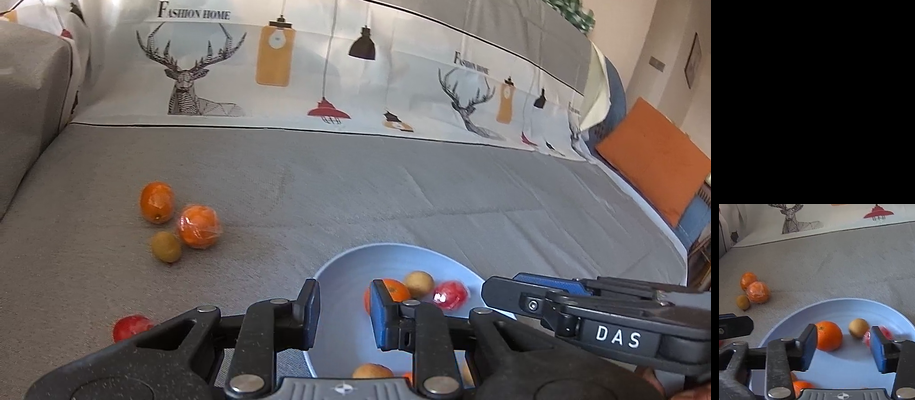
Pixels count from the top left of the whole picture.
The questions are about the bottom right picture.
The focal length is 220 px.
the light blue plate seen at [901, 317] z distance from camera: 24.5 centimeters.
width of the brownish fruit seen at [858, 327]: 2.5 centimeters.
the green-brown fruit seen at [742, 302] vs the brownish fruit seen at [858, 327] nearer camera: The brownish fruit.
